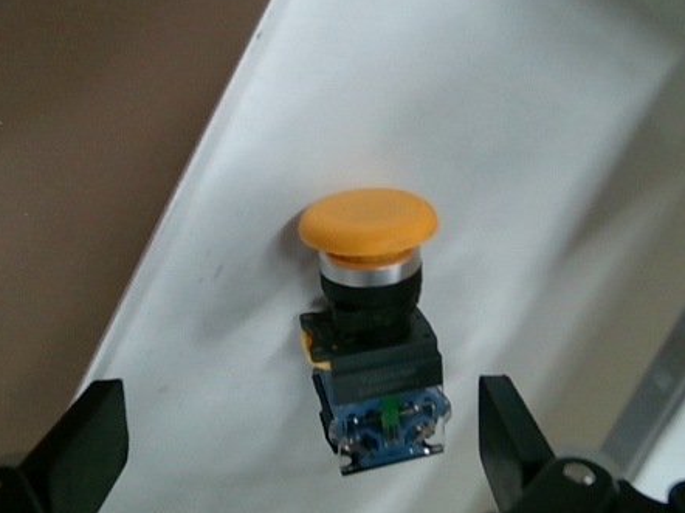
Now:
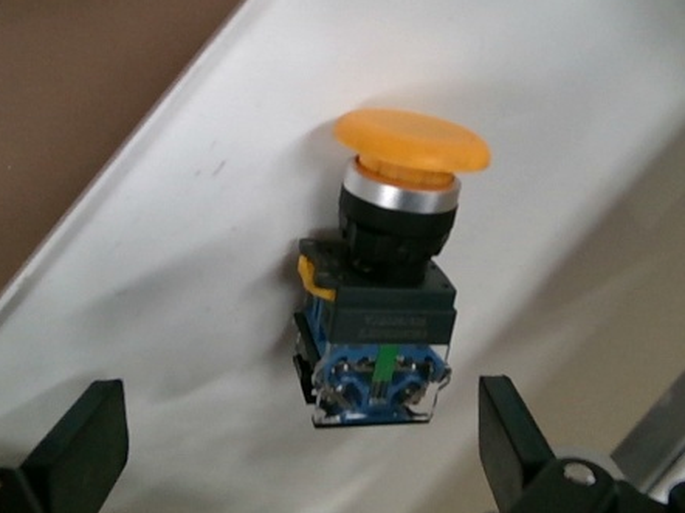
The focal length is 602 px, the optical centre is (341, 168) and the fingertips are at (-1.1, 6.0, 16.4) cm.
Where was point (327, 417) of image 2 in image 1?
[352, 464]
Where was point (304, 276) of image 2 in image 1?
[305, 350]
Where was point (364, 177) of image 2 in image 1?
[333, 264]
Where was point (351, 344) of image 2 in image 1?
[354, 403]
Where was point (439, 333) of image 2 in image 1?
[431, 377]
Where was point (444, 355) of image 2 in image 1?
[440, 394]
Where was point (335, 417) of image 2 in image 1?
[358, 463]
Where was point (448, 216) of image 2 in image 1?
[413, 279]
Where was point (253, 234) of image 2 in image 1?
[260, 318]
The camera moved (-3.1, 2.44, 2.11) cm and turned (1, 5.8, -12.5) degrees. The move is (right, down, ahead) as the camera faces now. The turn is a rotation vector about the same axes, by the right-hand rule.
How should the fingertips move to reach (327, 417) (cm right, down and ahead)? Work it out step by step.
Match in image 1: (352, 464)
Lens distortion: small
Without the rotation = (352, 464) rotated by (-1, -5.8, 12.5) degrees = (224, 468)
Disparity in x = 224 - 327 = -103 px
Pixels from centre = 224 - 341 = -117 px
Depth = (focal length * move right - pixels from centre * move ahead) / disparity = (602 * (-3.1) - (-117) * 2.11) / (-103) = (-1866.2 - (-246.87)) / (-103) = -1619.33 / (-103) = 15.7 cm
Right of the camera = (x - centre x) * depth / focal length = (327 - 341) * 15.7 / 602 = -0.4 cm
Down from the camera = (y - centre y) * depth / focal length = (417 - 168) * 15.7 / 602 = 6.5 cm
From the fingertips = (right, down, depth) - fingertips = (-0.4, 6.5, 15.7) - (-1.1, 6.0, 16.4) = (0.7, 0.5, -0.7) cm
Between the fingers? yes
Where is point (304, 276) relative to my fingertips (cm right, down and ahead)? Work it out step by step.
Match in image 1: (305, 350)
Lens distortion: small
Without the rotation = (305, 350) rotated by (-1, -5.8, 12.5) degrees = (203, 345)
Disparity in x = 203 - 304 = -101 px
Pixels from centre = 203 - 341 = -138 px
Depth = (focal length * move right - pixels from centre * move ahead) / disparity = (602 * (-3.1) - (-138) * 2.11) / (-101) = (-1866.2 - (-291.18)) / (-101) = -1575.02 / (-101) = 15.6 cm
Right of the camera = (x - centre x) * depth / focal length = (304 - 341) * 15.6 / 602 = -1.0 cm
Down from the camera = (y - centre y) * depth / focal length = (276 - 168) * 15.6 / 602 = 2.8 cm
From the fingertips = (right, down, depth) - fingertips = (-1.0, 2.8, 15.6) - (-1.1, 6.0, 16.4) = (0.1, -3.2, -0.8) cm
Between the fingers? no
